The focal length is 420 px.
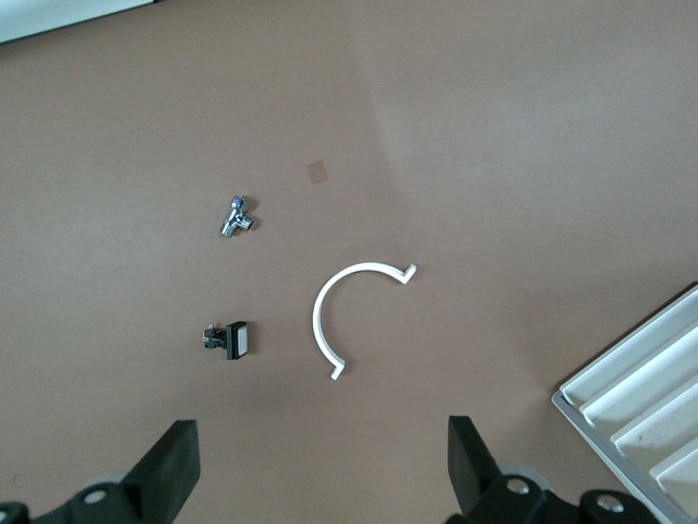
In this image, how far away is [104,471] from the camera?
2.184ft

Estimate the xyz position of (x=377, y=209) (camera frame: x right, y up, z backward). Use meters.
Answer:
(0.036, 0.082, -0.600)

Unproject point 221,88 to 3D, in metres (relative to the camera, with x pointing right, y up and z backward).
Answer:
(-0.186, 0.252, -0.597)

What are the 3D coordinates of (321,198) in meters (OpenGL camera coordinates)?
(-0.045, 0.098, -0.604)

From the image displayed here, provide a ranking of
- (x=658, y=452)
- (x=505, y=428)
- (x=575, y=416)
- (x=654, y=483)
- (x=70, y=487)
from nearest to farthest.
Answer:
(x=654, y=483) < (x=658, y=452) < (x=575, y=416) < (x=505, y=428) < (x=70, y=487)

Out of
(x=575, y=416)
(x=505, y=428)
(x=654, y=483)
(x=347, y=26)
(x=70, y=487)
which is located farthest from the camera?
(x=70, y=487)

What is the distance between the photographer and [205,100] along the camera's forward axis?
0.600 metres

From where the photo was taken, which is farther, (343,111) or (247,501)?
(247,501)

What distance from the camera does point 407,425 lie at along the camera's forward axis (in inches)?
24.74

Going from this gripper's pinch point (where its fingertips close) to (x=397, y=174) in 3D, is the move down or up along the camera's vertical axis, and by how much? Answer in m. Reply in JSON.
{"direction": "up", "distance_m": 0.192}

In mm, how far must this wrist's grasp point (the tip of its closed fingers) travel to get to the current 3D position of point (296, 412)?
504

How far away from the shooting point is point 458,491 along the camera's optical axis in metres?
0.135

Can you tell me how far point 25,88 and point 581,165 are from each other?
803 millimetres

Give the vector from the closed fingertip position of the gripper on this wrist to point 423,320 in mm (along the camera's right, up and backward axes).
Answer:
(113, -15, -447)

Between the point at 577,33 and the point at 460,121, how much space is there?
0.625 feet

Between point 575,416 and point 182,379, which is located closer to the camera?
point 575,416

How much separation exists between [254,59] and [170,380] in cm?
48.9

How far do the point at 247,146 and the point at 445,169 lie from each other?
0.929 ft

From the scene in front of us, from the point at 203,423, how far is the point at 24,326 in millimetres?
316

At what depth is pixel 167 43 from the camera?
596 mm

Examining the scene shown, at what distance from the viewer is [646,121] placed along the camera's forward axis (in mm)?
566

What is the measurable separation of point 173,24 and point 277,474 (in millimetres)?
679

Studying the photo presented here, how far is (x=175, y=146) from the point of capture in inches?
23.99

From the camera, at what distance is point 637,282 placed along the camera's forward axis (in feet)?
1.925

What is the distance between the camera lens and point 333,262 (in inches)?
24.09

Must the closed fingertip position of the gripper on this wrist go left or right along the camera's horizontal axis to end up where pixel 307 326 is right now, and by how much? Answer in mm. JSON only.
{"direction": "left", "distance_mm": 57}

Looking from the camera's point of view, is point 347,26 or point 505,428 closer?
point 347,26
